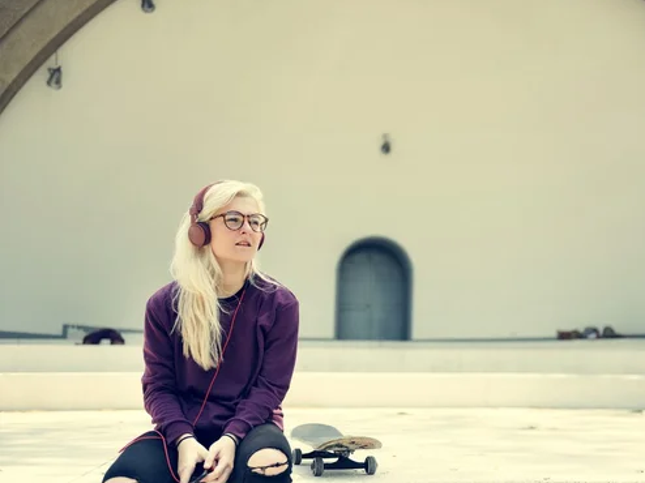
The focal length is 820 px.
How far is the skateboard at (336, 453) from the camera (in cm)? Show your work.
Edge pixels: (294, 449), (378, 449)
Real size ≈ 33.8 cm
Apparent size = 378 − 294 = 84 px
Depth = focal length × real size / apparent size = 820 × 33.8 / 84 = 330.0 cm
